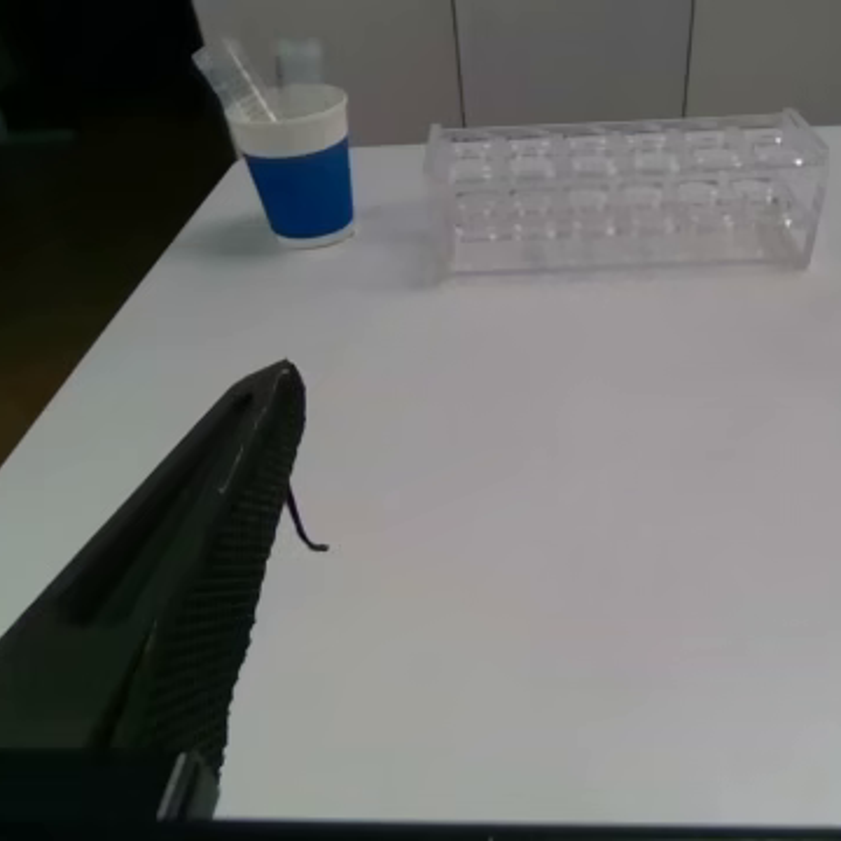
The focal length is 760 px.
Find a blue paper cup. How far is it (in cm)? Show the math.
Location: (293, 150)
Opposite edges: (287, 87), (296, 246)
Span in pixels = √((296 - 287)² + (246 - 87)²) = 159 px
Actual span ≈ 10.5 cm
Depth = focal length × actual span / span in pixels = 760 × 10.5 / 159 = 50.2 cm
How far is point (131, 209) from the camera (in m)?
2.45
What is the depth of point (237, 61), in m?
0.48
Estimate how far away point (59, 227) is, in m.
2.37
